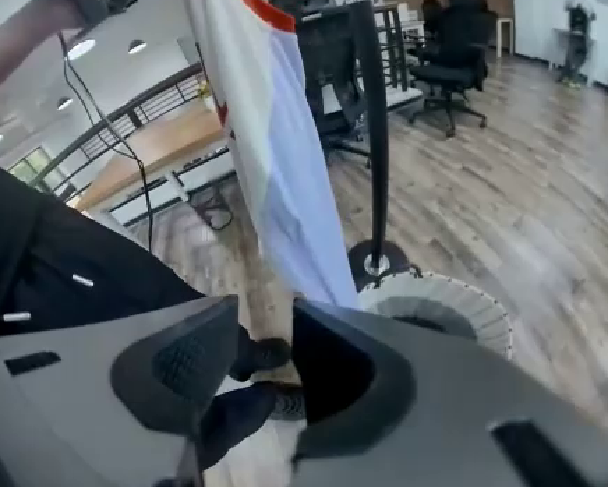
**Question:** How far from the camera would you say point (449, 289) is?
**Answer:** Depth: 51 cm.

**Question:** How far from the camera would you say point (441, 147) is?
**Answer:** Depth: 135 cm.

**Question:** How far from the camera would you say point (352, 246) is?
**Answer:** Depth: 110 cm.

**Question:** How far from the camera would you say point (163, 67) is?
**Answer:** Depth: 375 cm.

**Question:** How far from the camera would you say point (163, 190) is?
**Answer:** Depth: 170 cm.

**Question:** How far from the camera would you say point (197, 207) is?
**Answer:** Depth: 126 cm.

